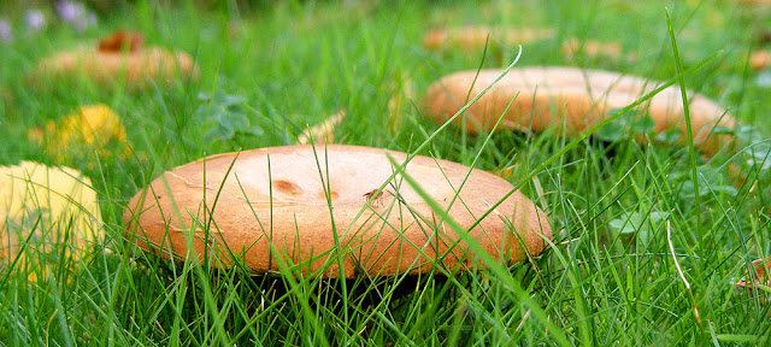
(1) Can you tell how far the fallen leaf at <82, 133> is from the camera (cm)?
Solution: 42.7 centimeters
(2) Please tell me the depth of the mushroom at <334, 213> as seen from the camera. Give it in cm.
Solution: 29.9 centimeters
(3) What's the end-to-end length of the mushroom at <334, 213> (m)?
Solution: 0.121 meters
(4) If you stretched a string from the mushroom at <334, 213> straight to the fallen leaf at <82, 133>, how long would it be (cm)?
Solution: 17.0 centimeters
